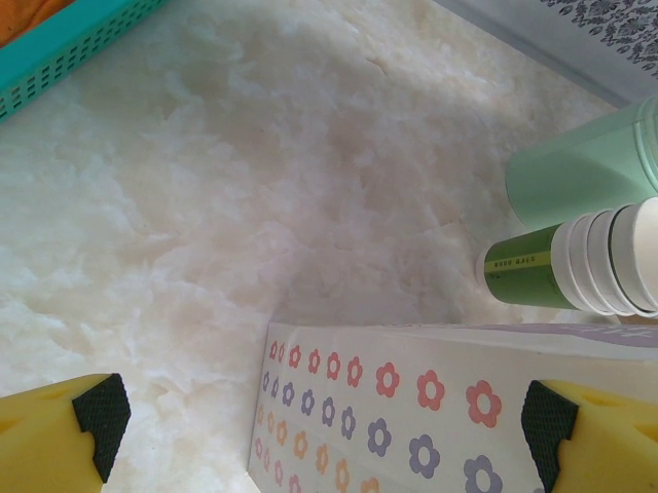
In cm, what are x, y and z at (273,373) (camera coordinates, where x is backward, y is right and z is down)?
(-28.0, -3.3, 8.6)

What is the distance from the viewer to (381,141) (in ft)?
1.296

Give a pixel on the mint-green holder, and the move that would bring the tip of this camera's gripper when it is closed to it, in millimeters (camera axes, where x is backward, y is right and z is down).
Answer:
[581, 169], offset (-299, 253, -113)

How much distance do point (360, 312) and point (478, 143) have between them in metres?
0.246

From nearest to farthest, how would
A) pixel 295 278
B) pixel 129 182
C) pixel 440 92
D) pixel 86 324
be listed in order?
pixel 86 324
pixel 129 182
pixel 295 278
pixel 440 92

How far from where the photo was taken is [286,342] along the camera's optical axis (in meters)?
0.273

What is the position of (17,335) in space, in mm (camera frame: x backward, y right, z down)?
(-250, -190, 53)

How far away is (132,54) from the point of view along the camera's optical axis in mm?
305

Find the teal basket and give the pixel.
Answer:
[62,57]

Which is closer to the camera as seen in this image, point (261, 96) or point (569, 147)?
point (261, 96)

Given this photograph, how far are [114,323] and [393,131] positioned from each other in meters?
0.299

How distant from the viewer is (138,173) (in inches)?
11.60

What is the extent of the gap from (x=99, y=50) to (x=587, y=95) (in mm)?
607

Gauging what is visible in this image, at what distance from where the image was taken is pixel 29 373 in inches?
9.81

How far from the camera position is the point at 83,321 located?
0.872 ft

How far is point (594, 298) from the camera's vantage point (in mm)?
311

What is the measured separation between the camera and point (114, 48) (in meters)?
0.300

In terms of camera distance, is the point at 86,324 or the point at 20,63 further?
the point at 86,324

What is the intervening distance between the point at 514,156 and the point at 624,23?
237mm
